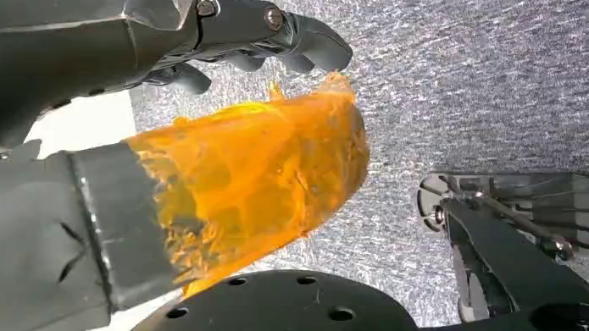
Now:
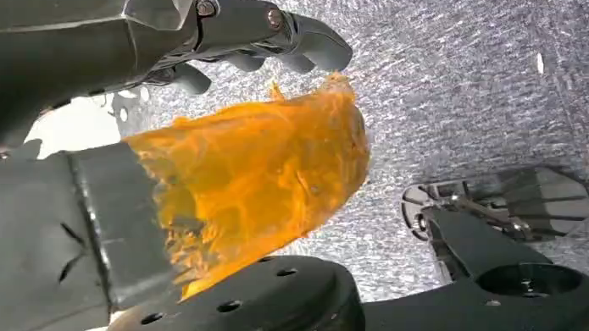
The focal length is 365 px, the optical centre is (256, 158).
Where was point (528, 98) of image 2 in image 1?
[582, 98]
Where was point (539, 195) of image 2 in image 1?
[571, 203]
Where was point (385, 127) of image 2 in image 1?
[413, 108]
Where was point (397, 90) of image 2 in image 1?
[433, 70]
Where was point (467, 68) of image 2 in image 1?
[518, 57]
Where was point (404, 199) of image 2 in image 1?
[421, 186]
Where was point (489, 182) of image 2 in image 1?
[517, 182]
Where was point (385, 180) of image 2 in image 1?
[403, 164]
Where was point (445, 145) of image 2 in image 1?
[476, 136]
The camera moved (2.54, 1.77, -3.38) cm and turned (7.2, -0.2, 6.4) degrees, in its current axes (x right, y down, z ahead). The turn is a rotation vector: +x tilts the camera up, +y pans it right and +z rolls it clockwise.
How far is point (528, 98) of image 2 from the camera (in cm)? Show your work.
Match in image 1: (582, 98)
Lens distortion: small
With the camera's turn undone = (582, 98) rotated by (-7.2, 0.2, -6.4) degrees = (572, 109)
Disparity in x = 572 - 528 = 44 px
Pixels from centre = 572 - 256 = 316 px
Depth = (focal length * move right - pixels from centre * move ahead) / disparity = (365 * 2.54 - 316 * (-3.38)) / 44 = (927.1 - (-1068.08)) / 44 = 1995.18 / 44 = 45.3 cm
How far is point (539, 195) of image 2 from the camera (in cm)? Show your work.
Match in image 1: (571, 203)
Lens distortion: too large to triangulate
Depth by eye ~ 44.4 cm
